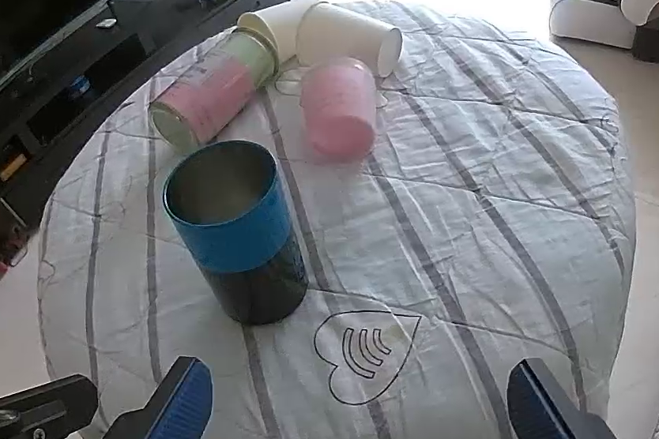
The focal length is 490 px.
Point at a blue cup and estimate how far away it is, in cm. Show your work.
Position in the image: (223, 196)
Opposite edges: (187, 248), (291, 219)
Apparent size = √((291 − 187)² + (248 − 219)²) = 108 px
Actual size ≈ 6.0 cm
Distance = focal length × actual size ÷ apparent size = 490 × 6.0 ÷ 108 = 27.2 cm
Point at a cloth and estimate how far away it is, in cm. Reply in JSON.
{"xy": [477, 246], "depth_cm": 32.9}
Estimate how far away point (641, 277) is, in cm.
105.7
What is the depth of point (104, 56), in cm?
167.5
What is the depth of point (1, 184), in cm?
137.7
